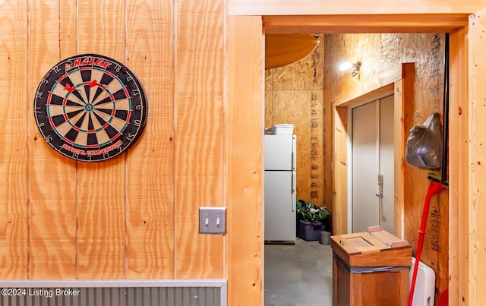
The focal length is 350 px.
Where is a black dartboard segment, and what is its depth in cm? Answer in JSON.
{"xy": [90, 108], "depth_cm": 150.8}
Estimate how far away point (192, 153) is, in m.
1.54
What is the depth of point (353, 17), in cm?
153.3
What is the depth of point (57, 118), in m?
1.51
